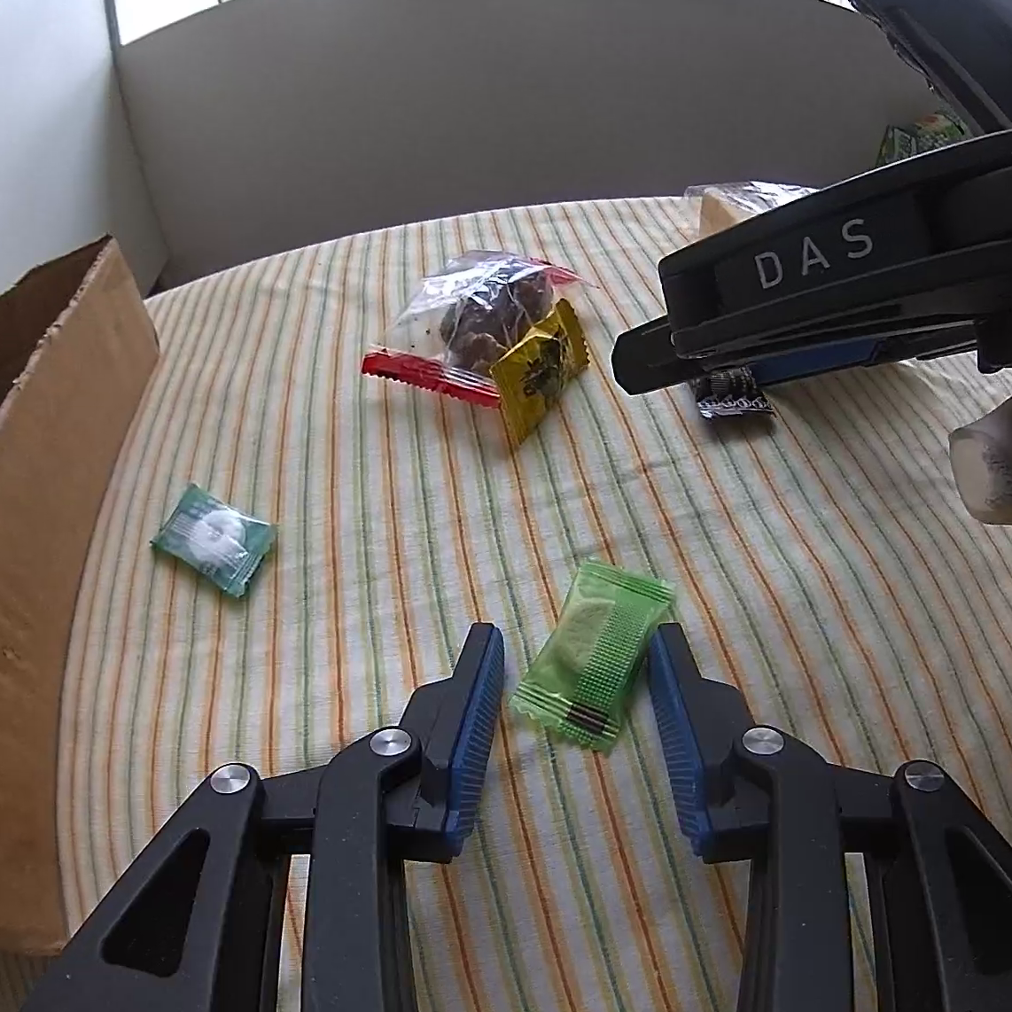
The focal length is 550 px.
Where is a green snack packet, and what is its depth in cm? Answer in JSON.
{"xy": [574, 687], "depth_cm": 11.7}
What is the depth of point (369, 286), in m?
0.216
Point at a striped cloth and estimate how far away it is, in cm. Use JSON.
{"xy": [869, 619], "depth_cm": 13.2}
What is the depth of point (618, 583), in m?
0.133
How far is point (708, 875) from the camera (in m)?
0.094
